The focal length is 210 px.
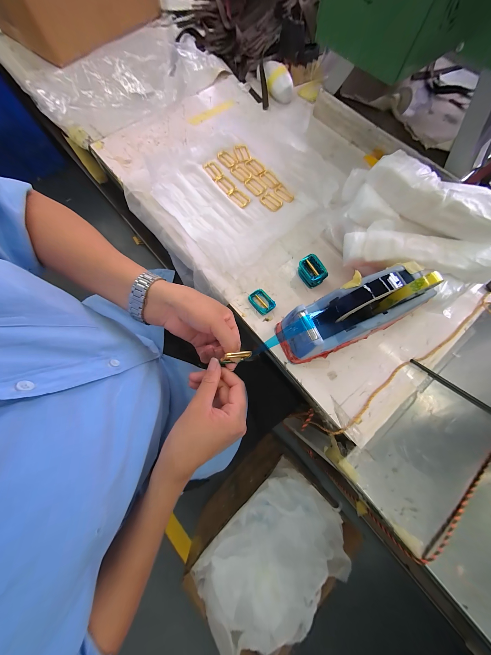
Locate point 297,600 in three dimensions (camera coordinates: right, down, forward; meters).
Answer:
(0.132, 0.697, 0.530)

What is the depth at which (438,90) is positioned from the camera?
52.7 cm

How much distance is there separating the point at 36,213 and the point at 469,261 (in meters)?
0.580

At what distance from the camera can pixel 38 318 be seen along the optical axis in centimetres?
19.5

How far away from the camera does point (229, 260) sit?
0.365m

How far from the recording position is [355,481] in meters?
0.285

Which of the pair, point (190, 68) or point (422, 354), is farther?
point (190, 68)

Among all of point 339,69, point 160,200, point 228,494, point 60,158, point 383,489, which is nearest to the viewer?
point 383,489

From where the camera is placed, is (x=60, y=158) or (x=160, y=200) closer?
(x=160, y=200)

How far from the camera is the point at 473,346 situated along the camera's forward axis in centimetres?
62.8

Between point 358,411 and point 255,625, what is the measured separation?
25.91 inches

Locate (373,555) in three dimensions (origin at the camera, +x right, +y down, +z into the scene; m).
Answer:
(0.670, 1.194, 1.085)

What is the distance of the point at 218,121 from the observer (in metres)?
0.494

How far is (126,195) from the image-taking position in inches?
17.31

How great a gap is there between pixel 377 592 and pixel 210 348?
1560 millimetres

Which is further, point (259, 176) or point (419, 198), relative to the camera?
point (259, 176)

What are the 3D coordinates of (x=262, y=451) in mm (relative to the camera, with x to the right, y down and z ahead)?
(66, 477, 798)

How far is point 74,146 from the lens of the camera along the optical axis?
0.784 meters

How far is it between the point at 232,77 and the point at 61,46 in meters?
0.676

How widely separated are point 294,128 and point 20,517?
0.747 m

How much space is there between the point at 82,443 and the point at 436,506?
0.429m

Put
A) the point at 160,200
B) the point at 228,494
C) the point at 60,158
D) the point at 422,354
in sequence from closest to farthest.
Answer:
the point at 422,354 → the point at 160,200 → the point at 228,494 → the point at 60,158

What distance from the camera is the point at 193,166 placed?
441 mm
